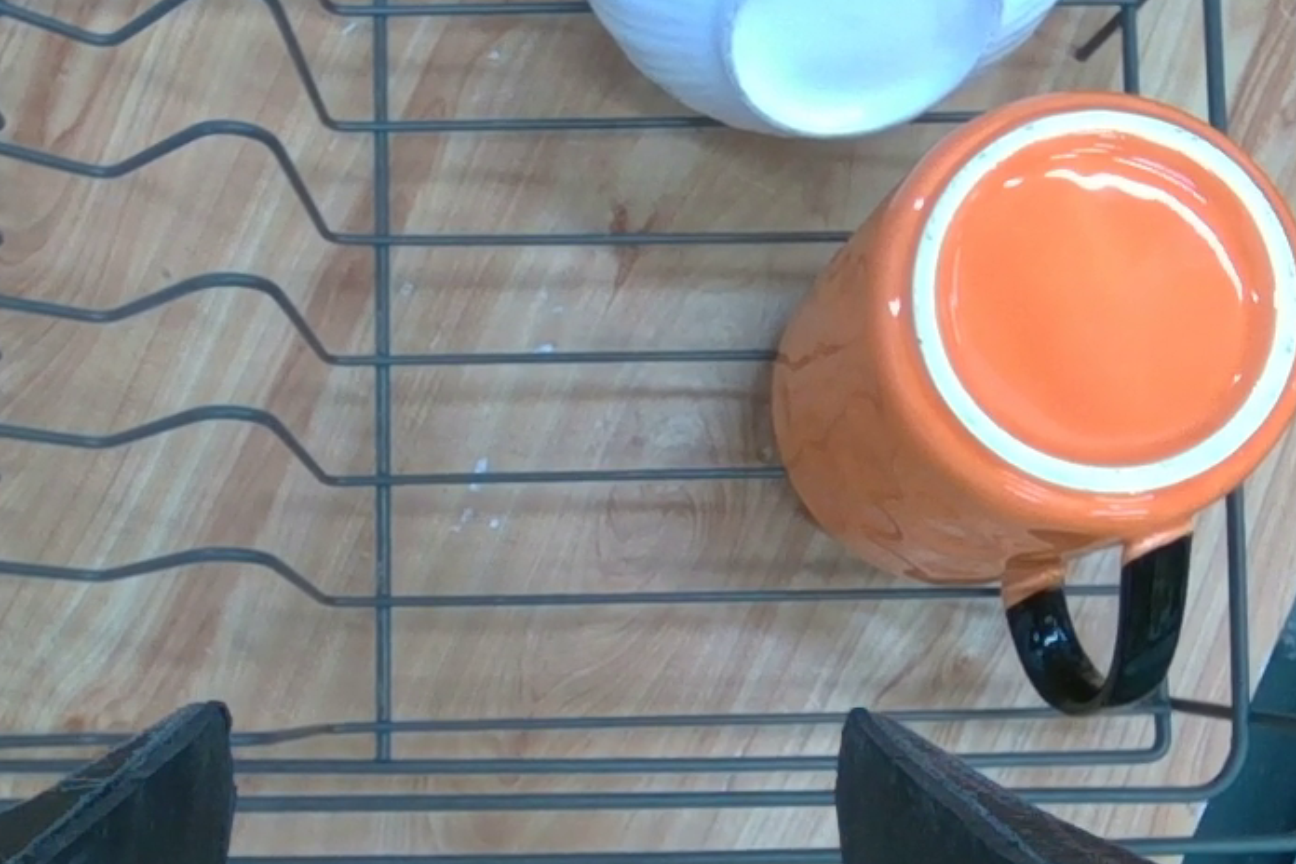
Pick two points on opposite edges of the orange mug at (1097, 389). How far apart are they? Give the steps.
Actual size ≈ 8.0 cm
Edge pixels: (872, 214), (1228, 491)
Size in the image = sqrt((1228 - 872)^2 + (491 - 214)^2) = 451 px
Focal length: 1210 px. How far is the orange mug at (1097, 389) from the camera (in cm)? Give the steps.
Distance = focal length * actual size / size in the image = 1210 * 8.0 / 451 = 21.5 cm
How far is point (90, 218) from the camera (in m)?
0.327
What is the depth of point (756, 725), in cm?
31.9
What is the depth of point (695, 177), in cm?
32.8
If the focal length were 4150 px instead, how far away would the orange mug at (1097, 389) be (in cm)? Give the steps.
Distance = focal length * actual size / size in the image = 4150 * 8.0 / 451 = 73.6 cm
